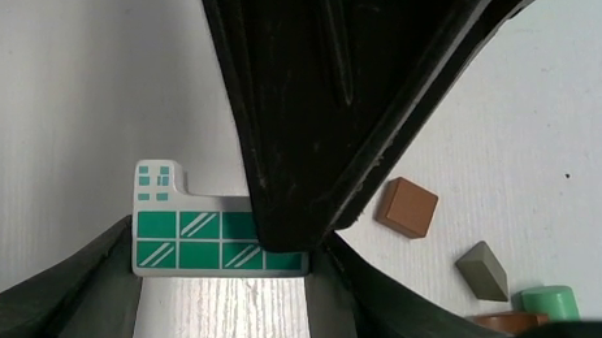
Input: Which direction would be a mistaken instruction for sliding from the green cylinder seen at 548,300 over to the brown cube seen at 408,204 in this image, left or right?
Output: right
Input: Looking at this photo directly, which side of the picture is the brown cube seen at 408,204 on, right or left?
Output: right
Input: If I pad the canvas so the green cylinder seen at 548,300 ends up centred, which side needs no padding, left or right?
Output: left
